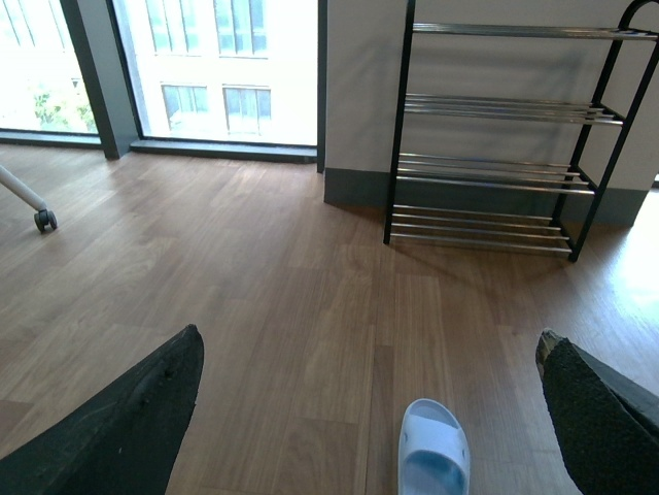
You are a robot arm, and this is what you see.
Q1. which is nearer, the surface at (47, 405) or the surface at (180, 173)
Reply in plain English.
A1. Closer: the surface at (47, 405)

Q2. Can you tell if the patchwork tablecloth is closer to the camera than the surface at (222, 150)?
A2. I don't see the patchwork tablecloth anywhere in the frame.

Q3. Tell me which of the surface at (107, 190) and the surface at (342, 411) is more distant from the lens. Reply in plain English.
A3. Looks like the surface at (107, 190).

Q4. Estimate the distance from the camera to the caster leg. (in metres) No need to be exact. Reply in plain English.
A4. It's 1.2 m away.

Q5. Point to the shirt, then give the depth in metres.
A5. I can't see the shirt here.

